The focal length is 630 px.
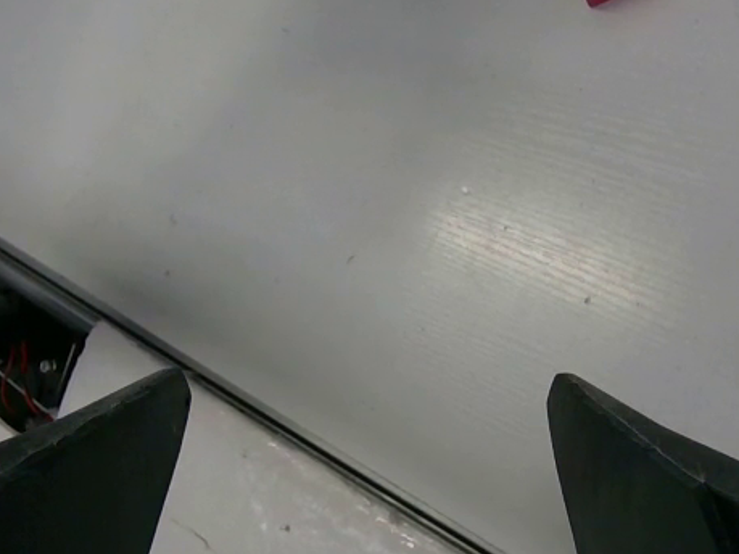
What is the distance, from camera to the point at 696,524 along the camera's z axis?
0.242ft

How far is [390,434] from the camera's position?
1.194ft

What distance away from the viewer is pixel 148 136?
51.3 cm

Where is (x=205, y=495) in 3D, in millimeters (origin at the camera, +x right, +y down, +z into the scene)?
(-111, 147, 422)

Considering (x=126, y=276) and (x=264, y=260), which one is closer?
(x=264, y=260)

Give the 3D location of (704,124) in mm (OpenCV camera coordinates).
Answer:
(162, -74, 301)

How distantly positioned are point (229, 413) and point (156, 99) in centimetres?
26.2

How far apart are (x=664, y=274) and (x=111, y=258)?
0.411 meters

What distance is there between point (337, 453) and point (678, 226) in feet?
0.750

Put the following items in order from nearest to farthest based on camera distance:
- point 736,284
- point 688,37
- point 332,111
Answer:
1. point 736,284
2. point 688,37
3. point 332,111

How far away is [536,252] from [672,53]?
11.8 centimetres

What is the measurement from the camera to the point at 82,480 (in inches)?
3.99

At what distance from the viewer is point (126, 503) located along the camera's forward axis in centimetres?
11.7

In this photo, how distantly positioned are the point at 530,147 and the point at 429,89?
0.077 metres

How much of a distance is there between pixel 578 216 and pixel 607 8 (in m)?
0.112

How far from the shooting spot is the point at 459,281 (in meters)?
0.356

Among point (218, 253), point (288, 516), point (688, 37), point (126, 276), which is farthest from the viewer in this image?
point (126, 276)

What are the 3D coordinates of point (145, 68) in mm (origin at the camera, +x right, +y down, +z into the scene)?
(-183, -170, 527)

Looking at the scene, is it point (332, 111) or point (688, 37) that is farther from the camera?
point (332, 111)

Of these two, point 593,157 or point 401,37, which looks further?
point 401,37

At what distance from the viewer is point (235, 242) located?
44.8cm

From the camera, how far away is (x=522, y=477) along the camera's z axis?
1.053 ft

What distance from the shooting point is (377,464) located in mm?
366
